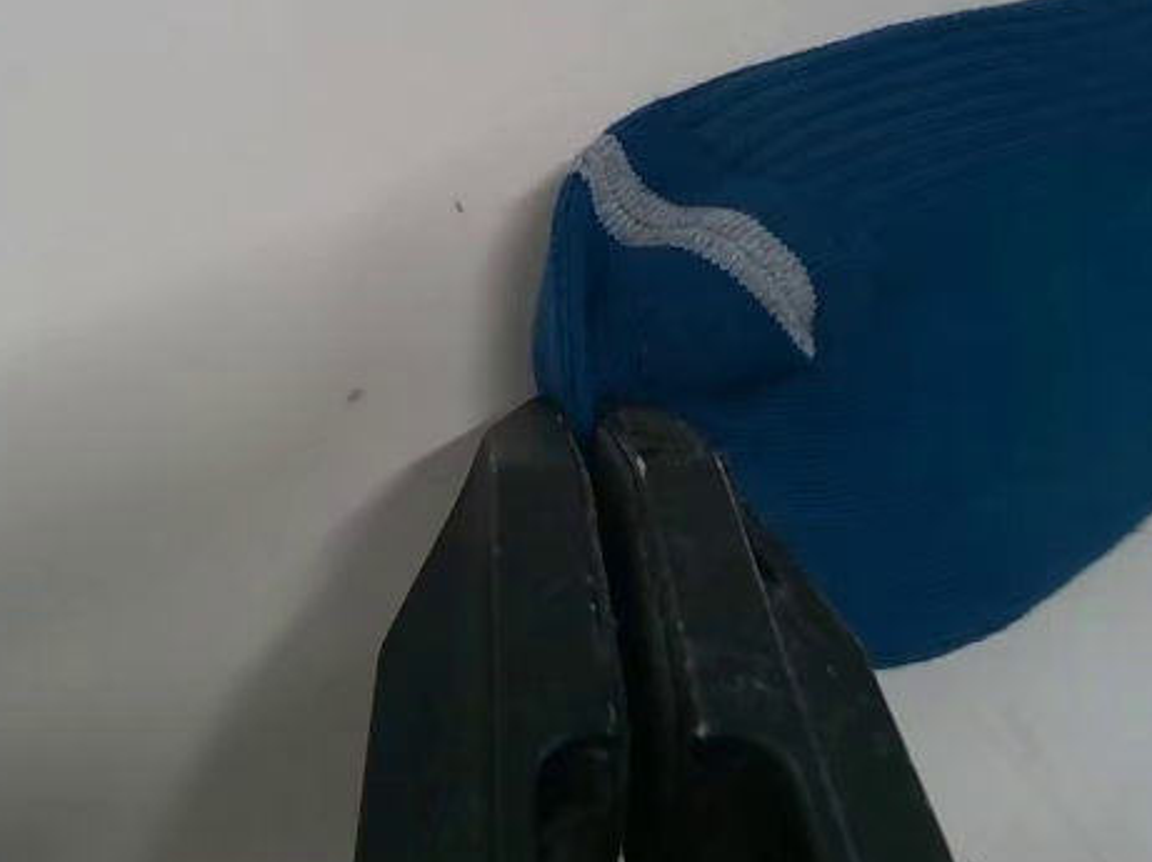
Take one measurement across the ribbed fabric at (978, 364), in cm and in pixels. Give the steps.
Real size ≈ 7.6 cm
Edge pixels: (867, 35), (1054, 587)
Size in pixels = √((1054 − 867)² + (587 − 35)²) = 583 px
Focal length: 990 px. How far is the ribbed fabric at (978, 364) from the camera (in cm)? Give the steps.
Depth = focal length × real size ÷ size in pixels = 990 × 7.6 ÷ 583 = 12.9 cm
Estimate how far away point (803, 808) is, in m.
0.054
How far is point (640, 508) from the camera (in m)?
0.072
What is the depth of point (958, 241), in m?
0.126
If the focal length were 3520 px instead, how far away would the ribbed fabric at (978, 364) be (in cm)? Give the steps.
Depth = focal length × real size ÷ size in pixels = 3520 × 7.6 ÷ 583 = 45.9 cm
